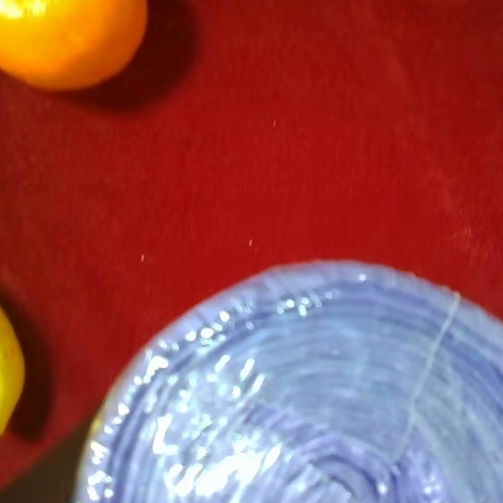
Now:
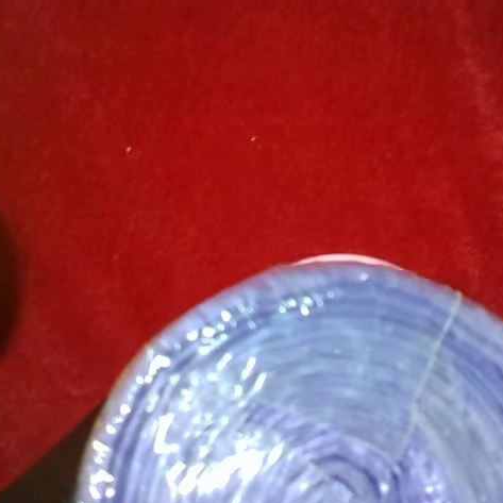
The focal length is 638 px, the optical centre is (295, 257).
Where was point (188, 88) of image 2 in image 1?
[189, 200]
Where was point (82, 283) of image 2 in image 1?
[106, 374]
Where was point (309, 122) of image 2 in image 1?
[295, 223]
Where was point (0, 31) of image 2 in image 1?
[26, 162]
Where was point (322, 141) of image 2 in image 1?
[307, 239]
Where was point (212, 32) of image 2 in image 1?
[207, 152]
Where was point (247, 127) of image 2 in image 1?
[241, 230]
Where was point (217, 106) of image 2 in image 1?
[215, 214]
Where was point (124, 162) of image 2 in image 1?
[138, 266]
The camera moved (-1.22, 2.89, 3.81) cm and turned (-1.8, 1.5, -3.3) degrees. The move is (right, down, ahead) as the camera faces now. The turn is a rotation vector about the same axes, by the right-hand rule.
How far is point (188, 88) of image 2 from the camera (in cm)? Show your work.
Match in image 1: (189, 200)
Lens distortion: small
With the camera's turn undone = (189, 200) rotated by (1.8, -1.5, 3.3) degrees = (175, 173)
Disparity in y = 173 - 88 = 85 px
Pixels from centre = 173 - 257 = -84 px
Depth = (focal length * move down - pixels from centre * move ahead) / disparity = (638 * 2.89 - (-84) * 3.81) / 85 = (1843.82 - (-320.04)) / 85 = 2163.86 / 85 = 25.5 cm
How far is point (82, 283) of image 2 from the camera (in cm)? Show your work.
Match in image 1: (106, 374)
Lens distortion: small
With the camera's turn undone = (106, 374) rotated by (1.8, -1.5, 3.3) degrees = (83, 343)
Disparity in y = 343 - 283 = 60 px
Pixels from centre = 343 - 257 = 86 px
Depth = (focal length * move down - pixels from centre * move ahead) / disparity = (638 * 2.89 - 86 * 3.81) / 60 = (1843.82 - 327.66) / 60 = 1516.16 / 60 = 25.3 cm
